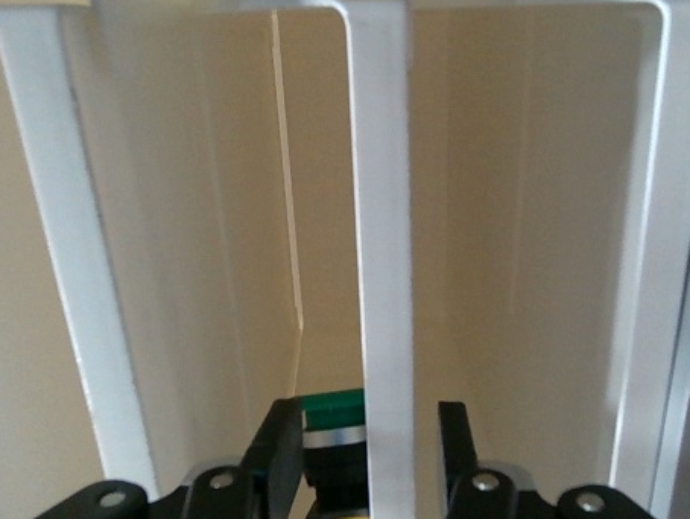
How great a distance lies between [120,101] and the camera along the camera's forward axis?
0.442 feet

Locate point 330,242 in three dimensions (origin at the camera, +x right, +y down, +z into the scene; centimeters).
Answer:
(-1.0, -1.3, 46.1)

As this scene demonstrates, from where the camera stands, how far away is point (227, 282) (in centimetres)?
22.8

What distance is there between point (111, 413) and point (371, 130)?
8.9 cm

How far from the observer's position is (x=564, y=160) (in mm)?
197

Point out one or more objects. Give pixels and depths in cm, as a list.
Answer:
- green-capped button (335, 410): 20.0 cm

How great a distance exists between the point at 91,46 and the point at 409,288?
0.085 m

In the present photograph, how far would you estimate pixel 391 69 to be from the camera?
119 millimetres

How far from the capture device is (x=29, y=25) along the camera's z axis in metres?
0.113

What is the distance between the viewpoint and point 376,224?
134mm

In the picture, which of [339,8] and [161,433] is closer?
[339,8]

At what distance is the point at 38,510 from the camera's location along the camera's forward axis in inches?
8.72

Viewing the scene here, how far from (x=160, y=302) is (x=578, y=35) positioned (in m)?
0.146

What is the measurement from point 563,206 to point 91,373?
0.506 ft

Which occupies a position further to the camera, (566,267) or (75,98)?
(566,267)

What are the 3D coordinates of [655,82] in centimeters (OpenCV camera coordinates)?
(7.0, -4.0, 12.5)

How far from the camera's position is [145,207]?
0.149m

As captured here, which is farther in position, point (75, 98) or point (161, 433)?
point (161, 433)
